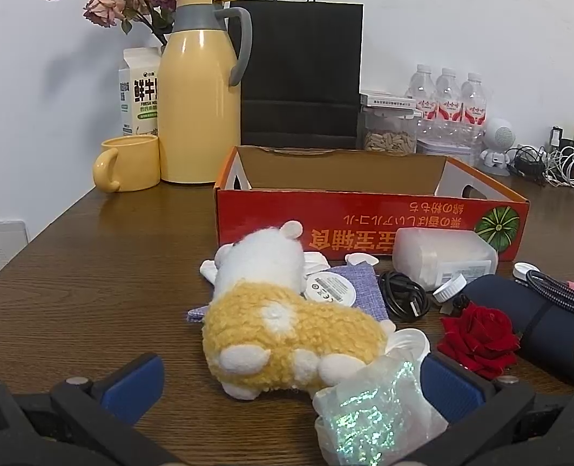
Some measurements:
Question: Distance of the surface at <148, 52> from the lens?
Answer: I'd say 647mm.

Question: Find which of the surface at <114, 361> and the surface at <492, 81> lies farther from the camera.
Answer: The surface at <492, 81> is more distant.

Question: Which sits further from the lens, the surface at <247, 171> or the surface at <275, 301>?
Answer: Probably the surface at <247, 171>.

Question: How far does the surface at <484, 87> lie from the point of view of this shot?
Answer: That's 829mm.

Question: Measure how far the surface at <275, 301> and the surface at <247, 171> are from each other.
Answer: About 385mm apart.

